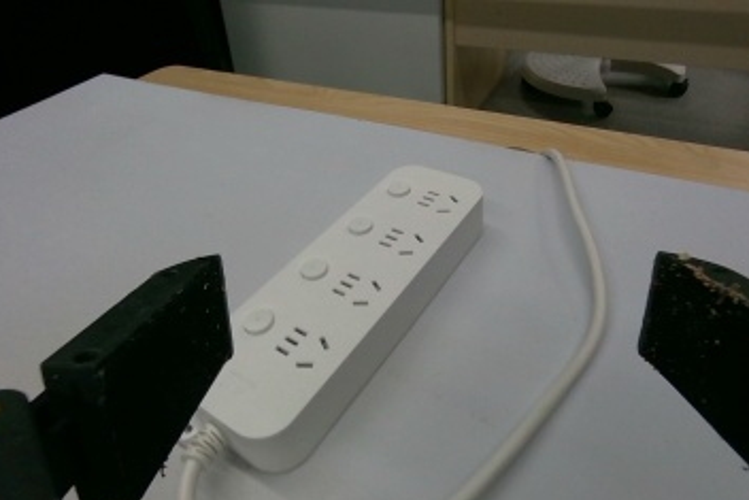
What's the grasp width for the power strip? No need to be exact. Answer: About 0.07 m.
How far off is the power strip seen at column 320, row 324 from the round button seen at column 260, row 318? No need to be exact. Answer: About 0.03 m, straight-line.
